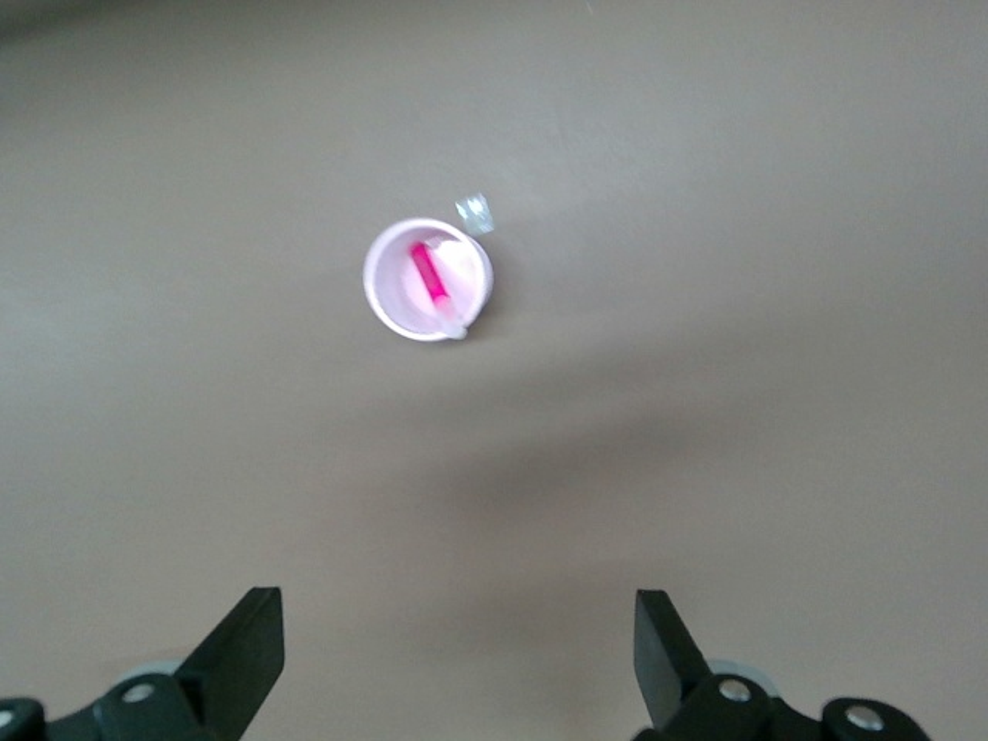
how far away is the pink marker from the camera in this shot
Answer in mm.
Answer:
Around 455 millimeters
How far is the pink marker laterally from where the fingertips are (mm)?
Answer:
26 millimeters left
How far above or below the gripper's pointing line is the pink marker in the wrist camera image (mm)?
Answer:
76 millimeters up
